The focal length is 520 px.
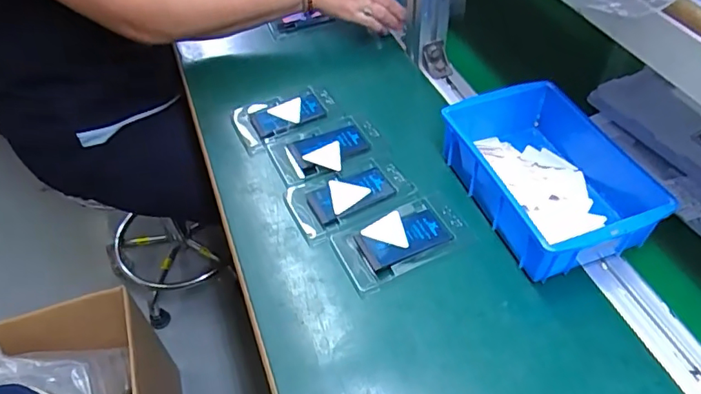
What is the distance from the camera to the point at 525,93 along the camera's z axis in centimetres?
55.0

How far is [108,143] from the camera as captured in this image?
840 millimetres

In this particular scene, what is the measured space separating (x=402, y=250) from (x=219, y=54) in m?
0.442

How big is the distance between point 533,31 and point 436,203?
0.615 m

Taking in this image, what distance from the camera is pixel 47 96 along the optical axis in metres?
0.758

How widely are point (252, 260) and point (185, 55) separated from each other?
0.387m

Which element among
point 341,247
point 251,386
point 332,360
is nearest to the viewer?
point 332,360

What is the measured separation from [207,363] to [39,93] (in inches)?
30.62

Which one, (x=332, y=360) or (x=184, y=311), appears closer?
(x=332, y=360)

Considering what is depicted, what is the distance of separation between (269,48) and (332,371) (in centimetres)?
49.7

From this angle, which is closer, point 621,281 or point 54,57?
point 621,281

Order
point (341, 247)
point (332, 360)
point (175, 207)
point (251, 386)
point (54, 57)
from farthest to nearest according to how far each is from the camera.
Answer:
point (251, 386)
point (175, 207)
point (54, 57)
point (341, 247)
point (332, 360)

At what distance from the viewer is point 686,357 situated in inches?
16.72

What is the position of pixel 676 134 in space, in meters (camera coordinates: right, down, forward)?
(0.348, -0.067, 0.550)

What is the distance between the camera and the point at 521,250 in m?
0.457

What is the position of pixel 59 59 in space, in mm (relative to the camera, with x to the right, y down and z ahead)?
(-411, -194, 730)

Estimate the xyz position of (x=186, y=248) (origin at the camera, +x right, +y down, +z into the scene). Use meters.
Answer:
(-0.424, 0.134, 1.332)

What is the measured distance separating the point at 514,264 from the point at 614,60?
1.590 feet

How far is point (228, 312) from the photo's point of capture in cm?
127.9

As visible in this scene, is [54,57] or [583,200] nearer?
[583,200]

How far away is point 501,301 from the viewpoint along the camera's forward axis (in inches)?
17.92

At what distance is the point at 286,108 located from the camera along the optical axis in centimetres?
63.7

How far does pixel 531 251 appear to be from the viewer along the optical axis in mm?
434
